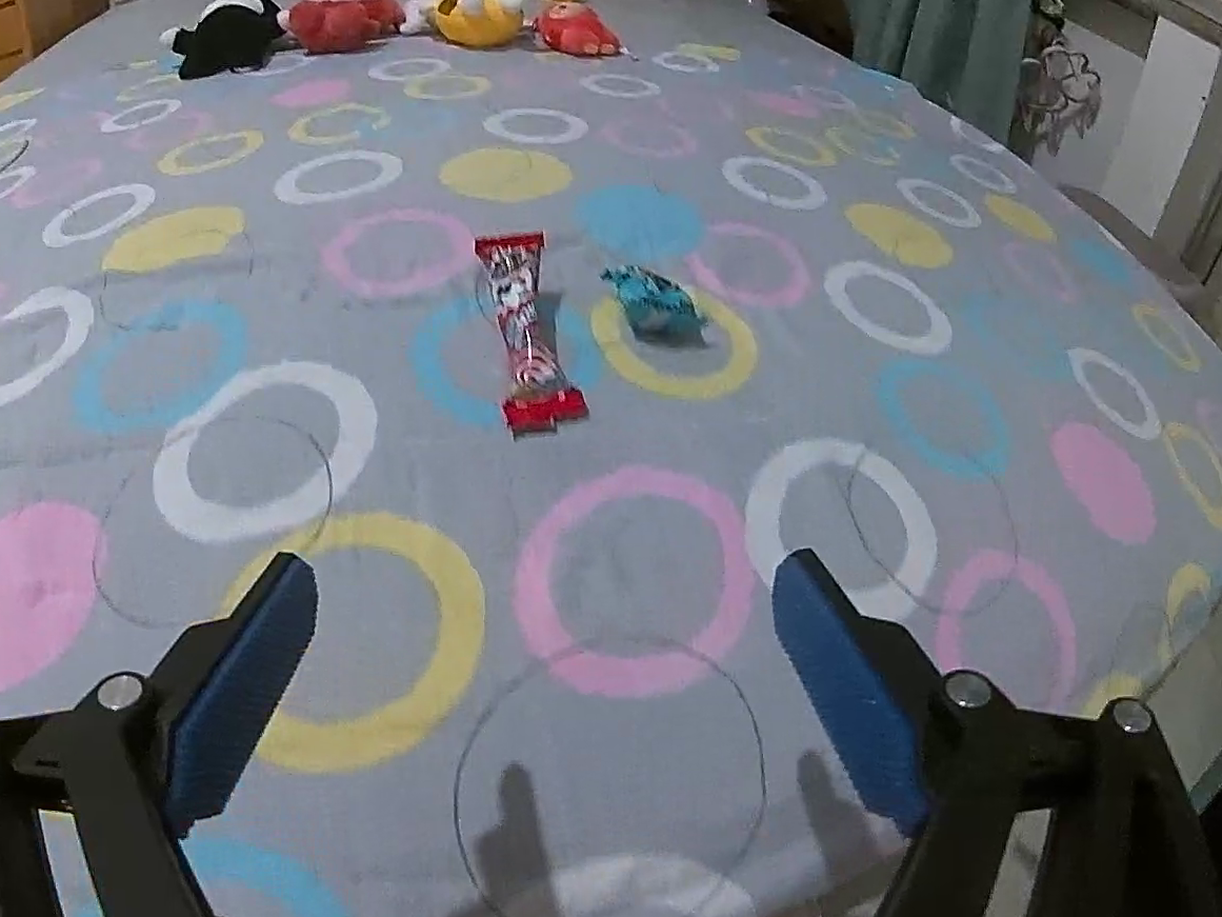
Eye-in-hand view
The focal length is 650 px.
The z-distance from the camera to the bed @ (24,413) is 274 mm.
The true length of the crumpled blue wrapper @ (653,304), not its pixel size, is 56 mm.
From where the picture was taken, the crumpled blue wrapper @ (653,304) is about 348 mm away.
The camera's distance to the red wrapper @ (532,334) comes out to 313 mm.
